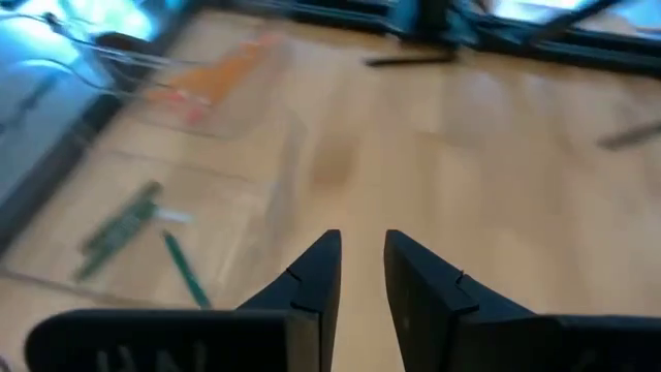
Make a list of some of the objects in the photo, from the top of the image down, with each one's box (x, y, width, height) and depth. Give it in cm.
- orange object: [147, 32, 134, 74]; 42.9 cm
- black plastic part: [94, 32, 63, 57]; 41.3 cm
- black plastic part: [365, 52, 92, 15]; 48.3 cm
- clear plastic bin: [1, 124, 304, 184]; 30.7 cm
- green marker: [73, 199, 84, 83]; 31.5 cm
- green marker: [162, 230, 50, 79]; 28.8 cm

